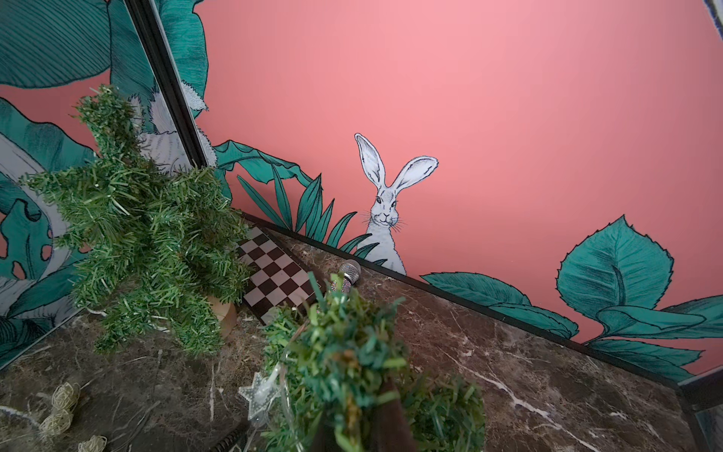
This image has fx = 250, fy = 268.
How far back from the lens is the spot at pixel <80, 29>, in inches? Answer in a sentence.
The spot at pixel <80, 29> has a depth from the camera of 17.3 in.
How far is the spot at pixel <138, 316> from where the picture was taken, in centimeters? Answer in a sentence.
Looking through the camera, the spot at pixel <138, 316> is about 32.5 cm away.
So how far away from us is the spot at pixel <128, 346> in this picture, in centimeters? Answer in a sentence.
The estimated depth of the spot at pixel <128, 346> from the camera is 46.8 cm.
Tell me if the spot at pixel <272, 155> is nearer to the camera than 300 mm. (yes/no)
no
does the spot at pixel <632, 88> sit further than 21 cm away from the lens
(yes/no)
yes
